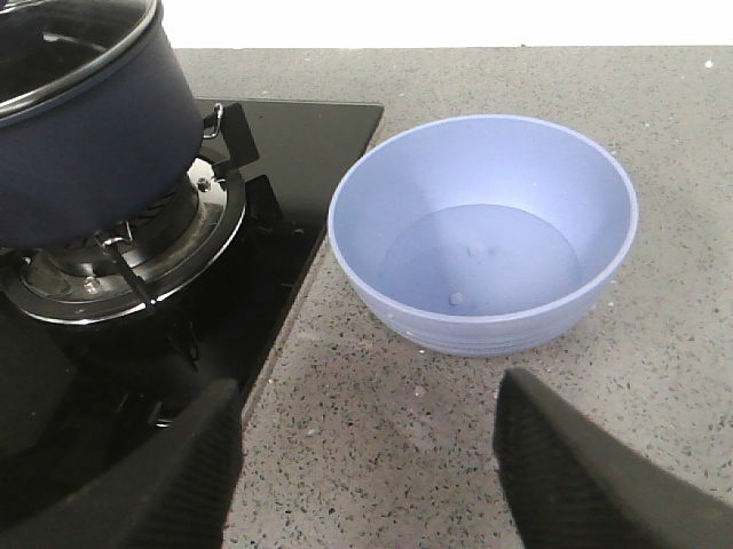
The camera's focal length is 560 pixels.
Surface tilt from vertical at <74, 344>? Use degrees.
roughly 89°

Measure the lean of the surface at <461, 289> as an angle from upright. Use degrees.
roughly 86°

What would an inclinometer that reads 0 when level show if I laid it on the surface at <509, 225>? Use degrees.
roughly 28°

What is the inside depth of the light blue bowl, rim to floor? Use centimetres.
roughly 6.6 cm

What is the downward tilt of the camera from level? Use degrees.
roughly 48°

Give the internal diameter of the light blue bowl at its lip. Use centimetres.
roughly 14.1 cm

